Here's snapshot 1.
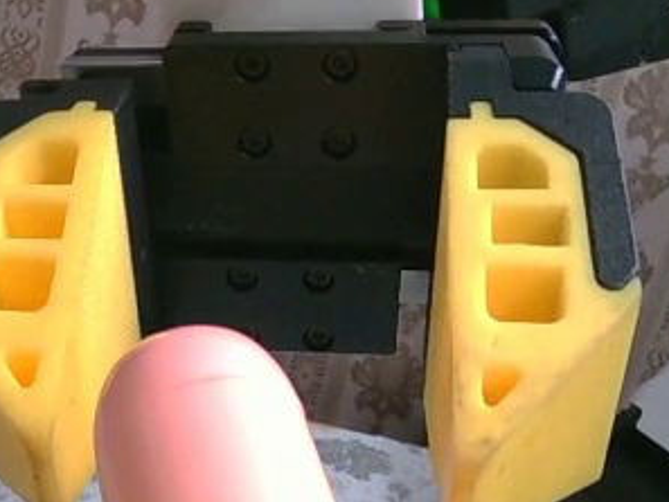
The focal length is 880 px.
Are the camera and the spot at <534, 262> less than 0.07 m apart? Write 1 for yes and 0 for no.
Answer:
0
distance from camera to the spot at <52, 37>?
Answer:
0.661 m
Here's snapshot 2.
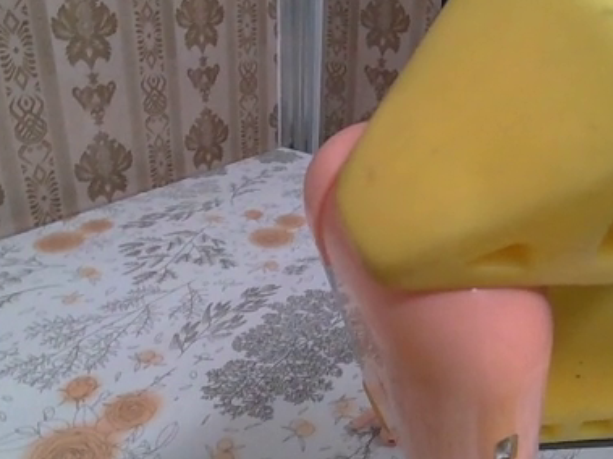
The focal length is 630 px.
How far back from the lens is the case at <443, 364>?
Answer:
0.068 m
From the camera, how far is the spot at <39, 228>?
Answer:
0.576 m
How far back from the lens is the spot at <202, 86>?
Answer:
0.739 m
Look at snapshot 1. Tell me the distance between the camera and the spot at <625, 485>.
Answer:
0.408 m
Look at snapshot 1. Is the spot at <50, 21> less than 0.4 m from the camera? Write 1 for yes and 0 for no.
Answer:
0
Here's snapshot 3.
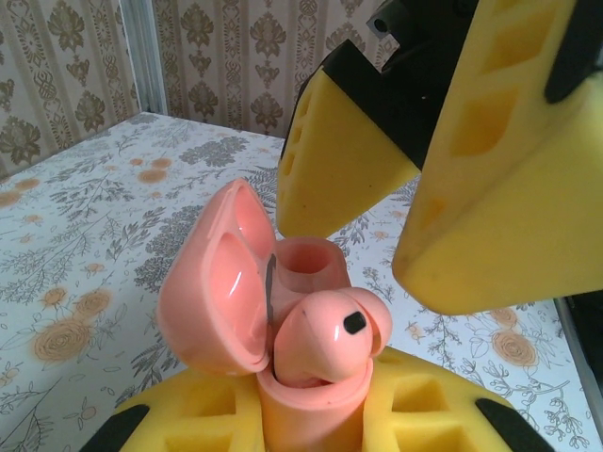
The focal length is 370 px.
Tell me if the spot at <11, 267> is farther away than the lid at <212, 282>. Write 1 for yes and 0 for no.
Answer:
1
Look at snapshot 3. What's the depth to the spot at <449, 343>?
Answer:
0.337 m
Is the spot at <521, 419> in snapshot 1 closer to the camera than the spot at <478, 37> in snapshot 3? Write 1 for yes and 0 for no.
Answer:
0
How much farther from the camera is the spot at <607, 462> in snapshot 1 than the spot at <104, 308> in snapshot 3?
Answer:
0.079 m
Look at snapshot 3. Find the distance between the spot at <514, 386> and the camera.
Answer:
0.305 m
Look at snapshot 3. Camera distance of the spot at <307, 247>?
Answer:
0.107 m
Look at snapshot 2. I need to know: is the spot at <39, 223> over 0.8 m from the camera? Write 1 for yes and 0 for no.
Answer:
0
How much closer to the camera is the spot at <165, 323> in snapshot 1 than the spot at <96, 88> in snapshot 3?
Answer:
0.467 m
